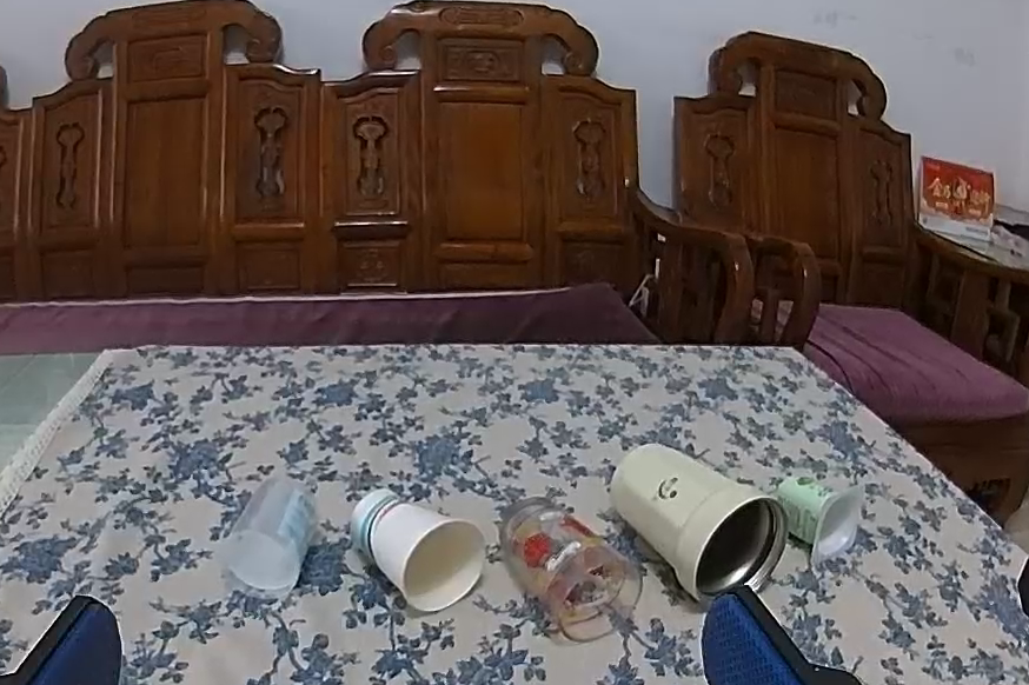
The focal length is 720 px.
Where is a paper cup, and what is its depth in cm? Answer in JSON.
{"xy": [430, 552], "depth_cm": 48.7}
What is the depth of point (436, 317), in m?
1.407
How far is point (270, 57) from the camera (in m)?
1.480
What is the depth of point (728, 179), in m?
1.547
